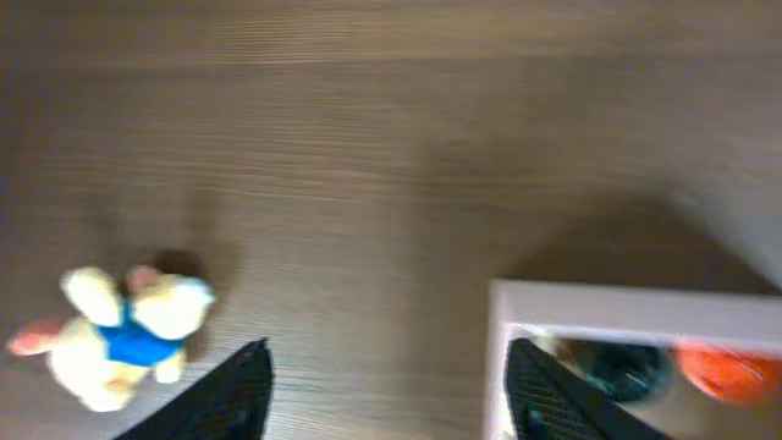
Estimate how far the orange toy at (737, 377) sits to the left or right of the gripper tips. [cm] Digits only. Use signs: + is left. -20
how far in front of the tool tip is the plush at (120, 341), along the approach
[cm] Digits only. 15
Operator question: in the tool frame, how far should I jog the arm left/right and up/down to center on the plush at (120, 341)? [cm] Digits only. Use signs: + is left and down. 20, 13
